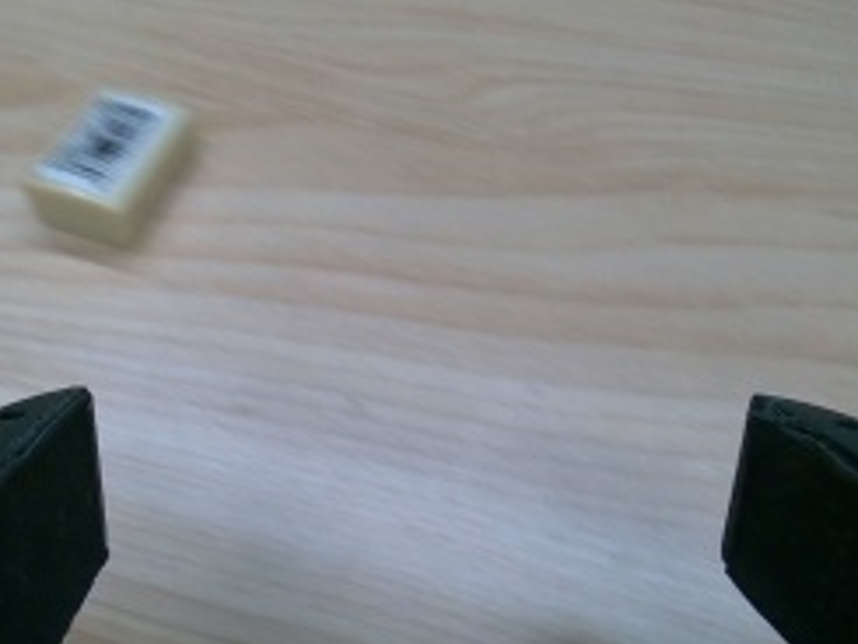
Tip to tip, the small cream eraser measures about 33 millimetres.
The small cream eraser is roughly 22 millimetres across.
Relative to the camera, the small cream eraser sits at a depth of 149 millimetres.
